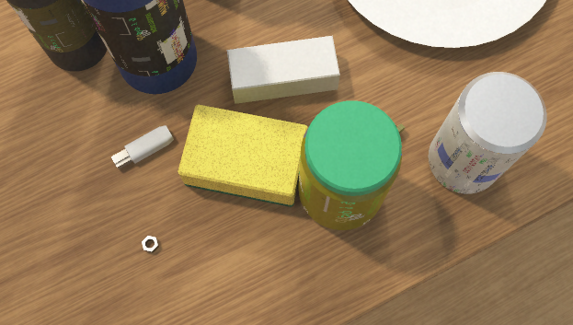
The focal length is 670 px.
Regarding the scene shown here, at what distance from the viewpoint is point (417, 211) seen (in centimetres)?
60.3

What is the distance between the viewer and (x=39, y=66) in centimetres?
64.6

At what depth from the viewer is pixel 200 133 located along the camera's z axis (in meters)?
0.584

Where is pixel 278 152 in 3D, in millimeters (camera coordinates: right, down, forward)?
(-7, -9, 578)

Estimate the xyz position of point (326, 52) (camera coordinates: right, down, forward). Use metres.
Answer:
(0.036, -0.099, 0.612)

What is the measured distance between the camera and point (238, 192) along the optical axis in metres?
0.593

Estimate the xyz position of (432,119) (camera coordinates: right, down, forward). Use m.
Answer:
(0.136, -0.040, 0.629)

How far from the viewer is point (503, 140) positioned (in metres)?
0.493

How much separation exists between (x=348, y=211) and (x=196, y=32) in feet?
0.824

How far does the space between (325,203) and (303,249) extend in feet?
0.285

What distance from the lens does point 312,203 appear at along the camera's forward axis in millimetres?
551

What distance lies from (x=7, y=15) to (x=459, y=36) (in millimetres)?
439

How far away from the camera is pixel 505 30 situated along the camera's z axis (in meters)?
0.636

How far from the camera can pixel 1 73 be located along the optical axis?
644 millimetres

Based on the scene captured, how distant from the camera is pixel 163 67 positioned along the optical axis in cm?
59.1
